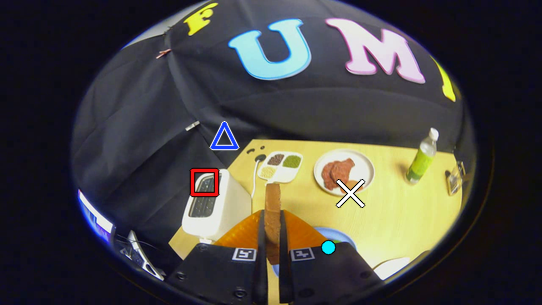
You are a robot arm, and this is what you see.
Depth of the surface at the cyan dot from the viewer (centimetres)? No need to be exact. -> 6 cm
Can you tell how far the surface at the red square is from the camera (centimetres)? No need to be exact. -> 36 cm
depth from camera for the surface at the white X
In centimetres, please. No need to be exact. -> 35 cm
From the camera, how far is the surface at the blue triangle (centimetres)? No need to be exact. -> 92 cm
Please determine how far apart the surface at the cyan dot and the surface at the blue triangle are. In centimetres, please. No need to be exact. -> 97 cm
